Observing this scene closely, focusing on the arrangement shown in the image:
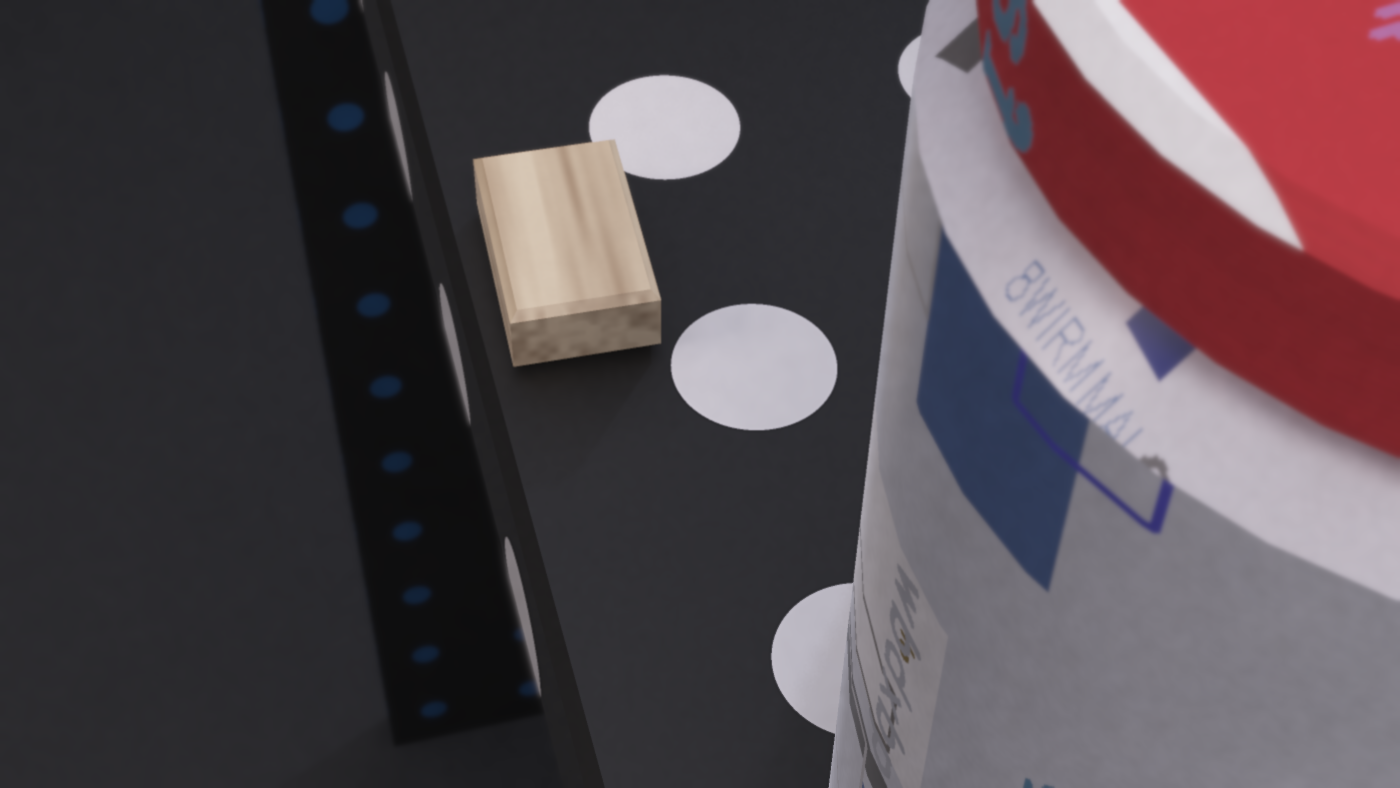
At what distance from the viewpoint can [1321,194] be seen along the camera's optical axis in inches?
4.39

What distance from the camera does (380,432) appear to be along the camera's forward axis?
0.98 metres

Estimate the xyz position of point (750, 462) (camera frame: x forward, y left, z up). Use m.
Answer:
(0.278, -0.006, -0.009)

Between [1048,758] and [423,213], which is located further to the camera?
[423,213]

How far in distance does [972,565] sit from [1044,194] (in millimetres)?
31

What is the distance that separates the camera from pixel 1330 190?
112 mm

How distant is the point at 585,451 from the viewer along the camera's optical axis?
0.28 metres

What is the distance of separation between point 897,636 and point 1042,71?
0.06m

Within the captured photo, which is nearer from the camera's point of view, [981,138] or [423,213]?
[981,138]

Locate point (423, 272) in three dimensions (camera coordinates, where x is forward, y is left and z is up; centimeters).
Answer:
(91.3, 11.6, 5.1)

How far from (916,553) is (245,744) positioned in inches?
42.25

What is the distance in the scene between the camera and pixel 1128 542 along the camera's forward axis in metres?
0.13

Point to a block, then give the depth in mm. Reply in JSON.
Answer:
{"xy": [567, 252], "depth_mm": 286}

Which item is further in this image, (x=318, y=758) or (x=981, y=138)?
(x=318, y=758)

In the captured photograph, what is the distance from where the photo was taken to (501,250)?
0.29 meters

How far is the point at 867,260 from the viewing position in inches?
11.86

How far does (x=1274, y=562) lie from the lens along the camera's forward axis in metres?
0.12

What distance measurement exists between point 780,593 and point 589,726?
0.03 m
